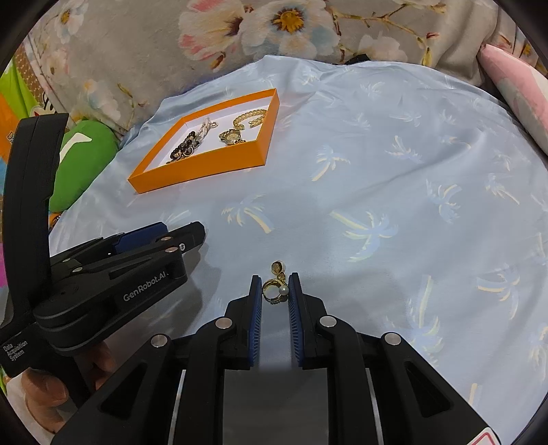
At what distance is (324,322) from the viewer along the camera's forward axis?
0.253 feet

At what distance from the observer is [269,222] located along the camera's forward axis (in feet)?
0.55

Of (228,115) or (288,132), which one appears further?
(228,115)

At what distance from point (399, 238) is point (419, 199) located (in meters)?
0.04

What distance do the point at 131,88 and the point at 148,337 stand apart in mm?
636

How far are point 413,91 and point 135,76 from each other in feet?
2.15

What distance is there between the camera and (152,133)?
0.43m

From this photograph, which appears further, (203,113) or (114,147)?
(114,147)

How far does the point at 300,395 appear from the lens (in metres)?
0.09

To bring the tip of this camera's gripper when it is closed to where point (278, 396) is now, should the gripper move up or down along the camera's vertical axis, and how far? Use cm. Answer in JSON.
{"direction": "down", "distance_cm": 5.1}

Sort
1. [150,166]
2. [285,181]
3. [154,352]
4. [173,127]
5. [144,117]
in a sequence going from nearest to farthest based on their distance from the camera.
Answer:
[154,352] → [285,181] → [150,166] → [173,127] → [144,117]

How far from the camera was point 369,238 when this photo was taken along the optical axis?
0.439ft

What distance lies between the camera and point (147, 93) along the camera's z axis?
425 mm

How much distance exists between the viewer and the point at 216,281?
14.3cm

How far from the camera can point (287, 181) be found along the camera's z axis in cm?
19.3

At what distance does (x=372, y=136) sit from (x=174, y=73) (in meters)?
0.52

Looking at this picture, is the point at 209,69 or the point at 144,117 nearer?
the point at 209,69

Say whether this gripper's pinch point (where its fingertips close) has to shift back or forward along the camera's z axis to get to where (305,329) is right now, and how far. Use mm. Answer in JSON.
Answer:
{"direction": "back", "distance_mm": 53}

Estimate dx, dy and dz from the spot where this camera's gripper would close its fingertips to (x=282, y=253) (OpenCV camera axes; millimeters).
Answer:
(3, -21, 16)

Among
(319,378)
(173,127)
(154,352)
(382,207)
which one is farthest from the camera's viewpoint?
(173,127)

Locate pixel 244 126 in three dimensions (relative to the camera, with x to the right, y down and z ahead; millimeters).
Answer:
(-48, -159, 296)

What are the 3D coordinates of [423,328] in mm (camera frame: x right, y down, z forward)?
(83, 55, 87)

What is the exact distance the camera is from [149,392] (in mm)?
40

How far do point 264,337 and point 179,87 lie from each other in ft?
2.00

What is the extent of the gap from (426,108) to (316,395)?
1.251 feet

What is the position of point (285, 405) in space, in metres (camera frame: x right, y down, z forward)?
(0.005, 0.091, 0.083)

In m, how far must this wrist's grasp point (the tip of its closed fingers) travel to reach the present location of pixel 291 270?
0.01
